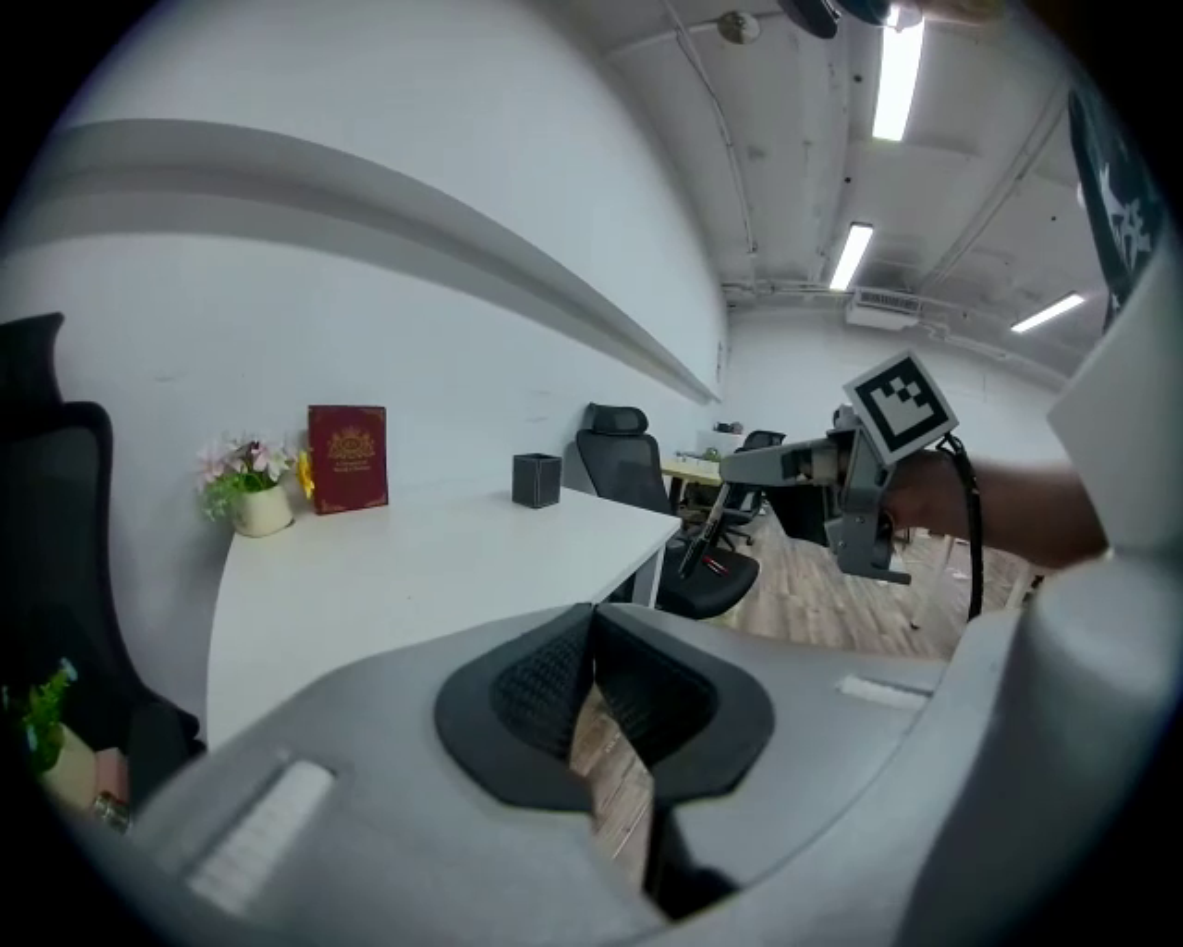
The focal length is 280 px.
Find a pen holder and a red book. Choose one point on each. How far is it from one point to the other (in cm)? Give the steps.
Pen holder: at (536, 479), depth: about 62.6 cm
Red book: at (346, 457), depth: about 46.0 cm
Offset across the image: about 37.8 cm
Depth offset = 62.6 - 46.0 = 16.6 cm
Straight-line distance = sqrt(offset across the image^2 + depth offset^2) = sqrt(37.8^2 + 16.6^2) = 41.3 cm
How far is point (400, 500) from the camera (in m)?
0.58
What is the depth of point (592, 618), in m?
0.10
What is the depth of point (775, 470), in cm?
19.7
